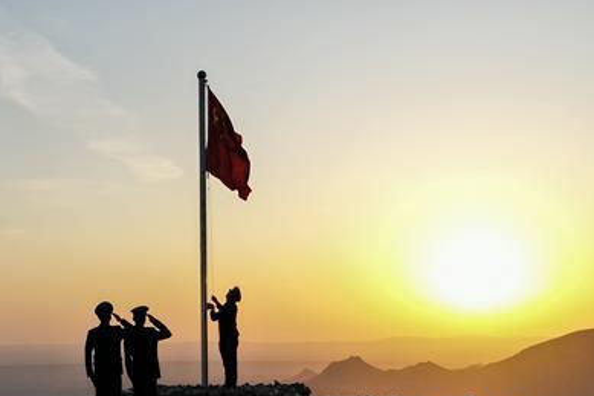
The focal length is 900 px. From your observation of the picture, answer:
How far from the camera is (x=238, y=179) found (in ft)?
69.9

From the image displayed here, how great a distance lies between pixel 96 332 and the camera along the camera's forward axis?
16171 mm

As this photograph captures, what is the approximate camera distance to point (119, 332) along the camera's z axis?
16.4 metres

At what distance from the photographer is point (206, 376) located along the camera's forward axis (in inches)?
760

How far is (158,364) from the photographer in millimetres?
17140

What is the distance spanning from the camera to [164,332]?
16.8 m
